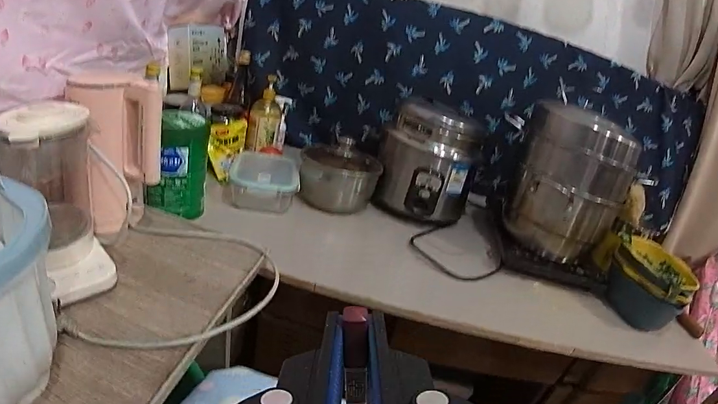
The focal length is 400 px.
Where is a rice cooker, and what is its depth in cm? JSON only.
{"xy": [427, 161], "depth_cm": 84.8}
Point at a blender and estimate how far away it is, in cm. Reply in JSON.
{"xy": [55, 185], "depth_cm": 39.0}
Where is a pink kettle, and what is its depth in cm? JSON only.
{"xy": [120, 148], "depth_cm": 51.2}
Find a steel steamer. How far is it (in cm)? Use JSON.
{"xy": [567, 179], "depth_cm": 72.6}
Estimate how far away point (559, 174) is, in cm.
73.3
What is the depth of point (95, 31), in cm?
53.4
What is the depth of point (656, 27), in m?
0.917
